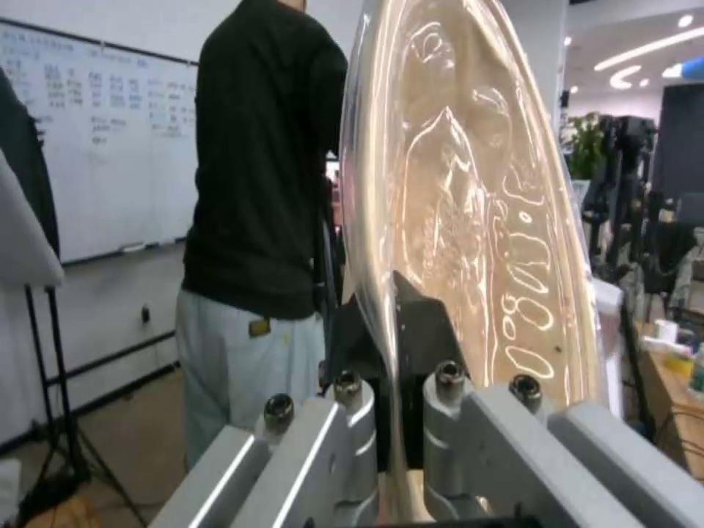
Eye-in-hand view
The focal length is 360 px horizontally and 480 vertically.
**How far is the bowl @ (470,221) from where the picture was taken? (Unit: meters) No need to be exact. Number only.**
0.19

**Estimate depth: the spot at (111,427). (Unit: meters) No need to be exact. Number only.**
2.23

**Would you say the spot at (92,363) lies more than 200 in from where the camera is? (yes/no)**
No

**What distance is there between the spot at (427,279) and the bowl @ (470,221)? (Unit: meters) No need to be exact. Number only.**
0.03

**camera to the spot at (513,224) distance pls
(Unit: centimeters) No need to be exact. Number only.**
19

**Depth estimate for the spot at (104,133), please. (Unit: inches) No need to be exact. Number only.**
82

